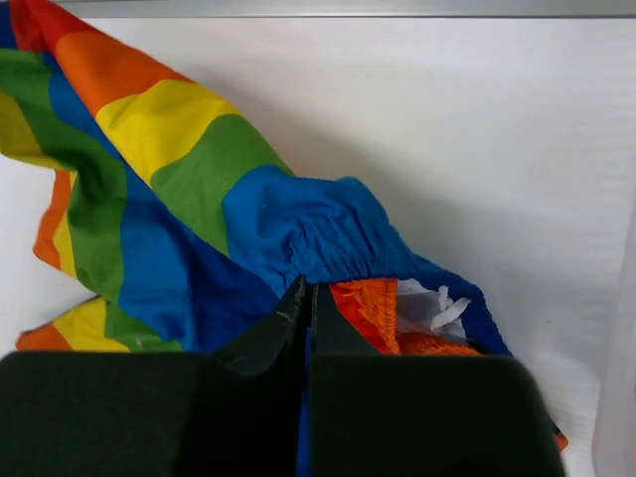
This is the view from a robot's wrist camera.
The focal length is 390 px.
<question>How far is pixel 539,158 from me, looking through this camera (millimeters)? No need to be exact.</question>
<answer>309mm</answer>
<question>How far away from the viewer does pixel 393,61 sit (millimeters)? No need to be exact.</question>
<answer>349mm</answer>
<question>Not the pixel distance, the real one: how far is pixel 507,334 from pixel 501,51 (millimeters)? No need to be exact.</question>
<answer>226mm</answer>
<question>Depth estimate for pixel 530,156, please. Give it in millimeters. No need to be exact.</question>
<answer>311mm</answer>
